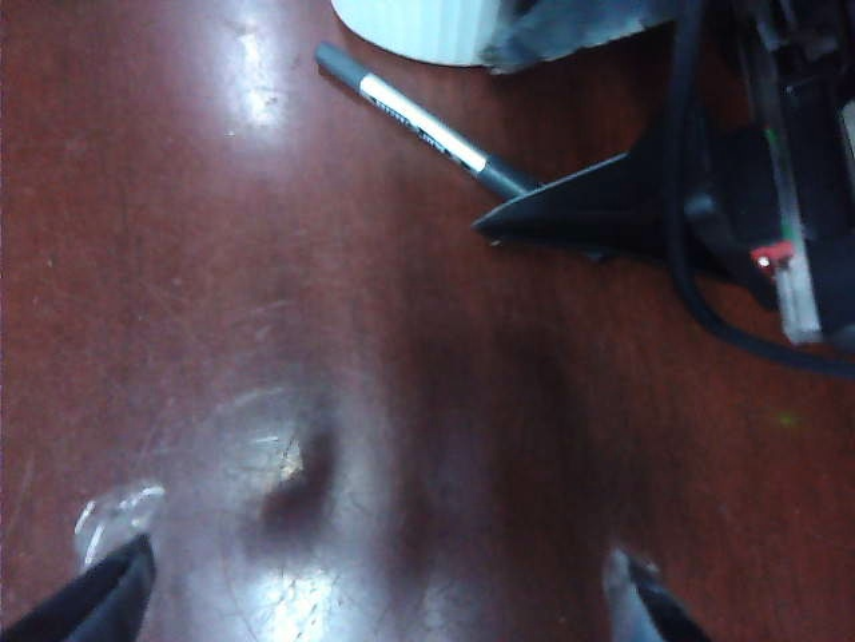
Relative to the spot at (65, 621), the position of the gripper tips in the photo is higher.
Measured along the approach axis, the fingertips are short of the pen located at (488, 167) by 15.0 centimetres.
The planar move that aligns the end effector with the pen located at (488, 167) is 2.3 centimetres right and 4.0 centimetres up.
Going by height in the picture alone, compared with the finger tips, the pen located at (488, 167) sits higher.
